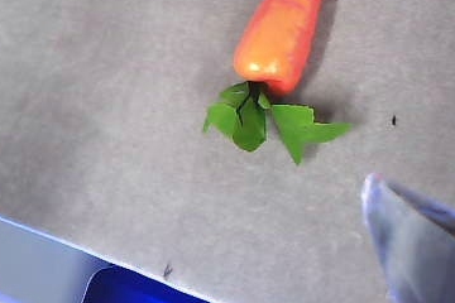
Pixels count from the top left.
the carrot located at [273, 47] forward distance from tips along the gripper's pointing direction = 193mm
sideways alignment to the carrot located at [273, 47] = Right: 58mm
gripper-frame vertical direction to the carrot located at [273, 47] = Down
